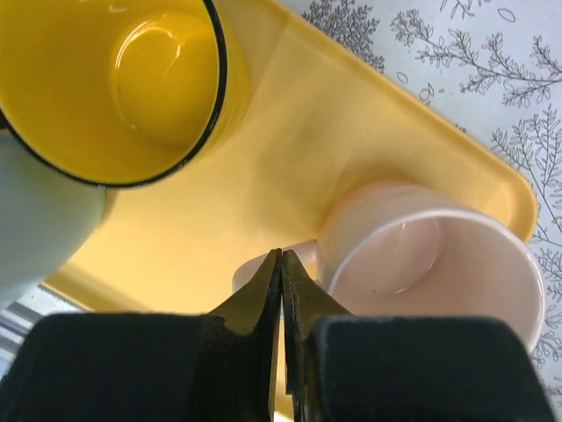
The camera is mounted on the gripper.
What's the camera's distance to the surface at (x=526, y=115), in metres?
Around 0.200 metres.
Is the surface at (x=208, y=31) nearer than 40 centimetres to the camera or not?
Yep.
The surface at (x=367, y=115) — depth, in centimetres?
Around 20.0 centimetres.
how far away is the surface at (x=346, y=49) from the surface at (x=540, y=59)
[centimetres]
Around 11.1 centimetres.
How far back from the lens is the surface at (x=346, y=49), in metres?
Around 0.185 metres.
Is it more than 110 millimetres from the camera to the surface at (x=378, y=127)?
Yep.
